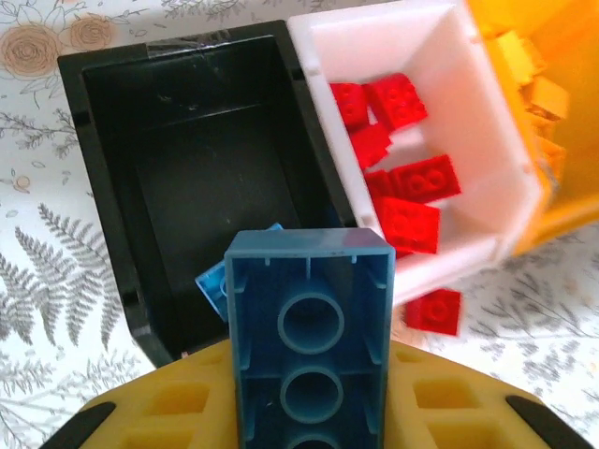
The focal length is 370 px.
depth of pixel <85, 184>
24.2 cm
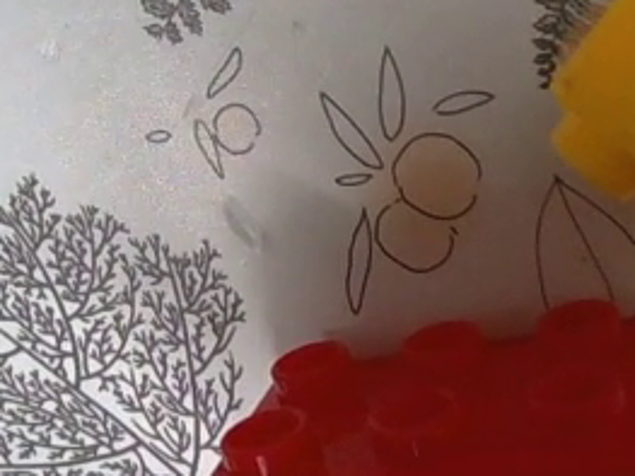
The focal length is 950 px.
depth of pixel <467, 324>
11.4 cm
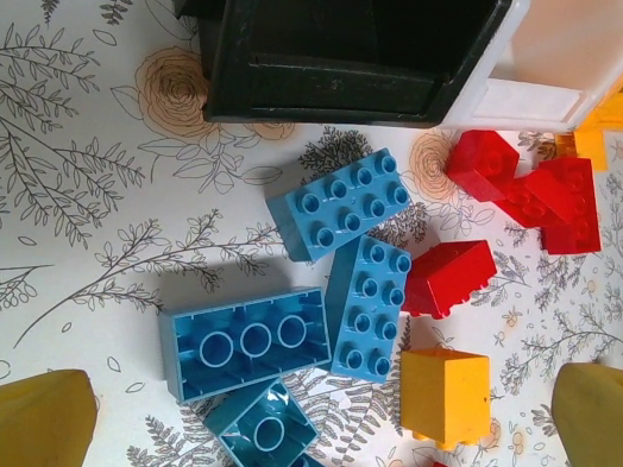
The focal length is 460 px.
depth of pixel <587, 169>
30.8 cm
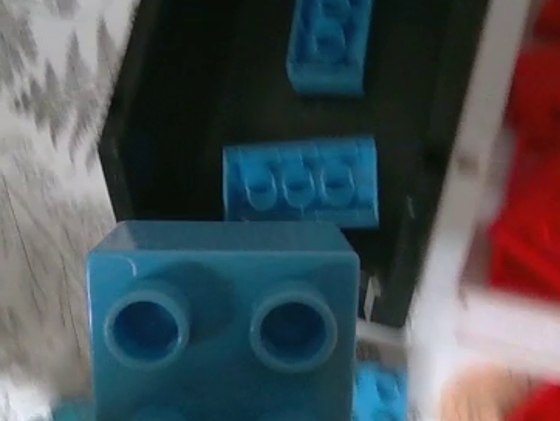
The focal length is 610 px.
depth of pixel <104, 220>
29.8 cm
